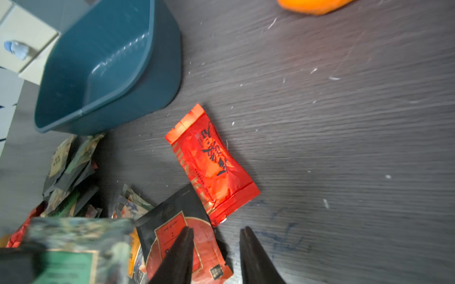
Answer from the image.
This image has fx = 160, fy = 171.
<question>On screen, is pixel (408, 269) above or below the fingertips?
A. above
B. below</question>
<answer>B</answer>
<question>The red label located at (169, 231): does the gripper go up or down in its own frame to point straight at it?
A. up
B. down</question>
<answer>B</answer>
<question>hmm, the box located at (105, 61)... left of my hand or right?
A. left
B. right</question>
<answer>A</answer>
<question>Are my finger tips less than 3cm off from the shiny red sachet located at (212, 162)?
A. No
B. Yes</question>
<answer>A</answer>
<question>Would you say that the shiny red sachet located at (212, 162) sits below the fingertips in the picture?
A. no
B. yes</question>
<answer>A</answer>
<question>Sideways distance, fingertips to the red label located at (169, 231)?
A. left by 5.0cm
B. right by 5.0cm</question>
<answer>A</answer>
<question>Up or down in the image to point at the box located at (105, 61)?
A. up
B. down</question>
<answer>A</answer>
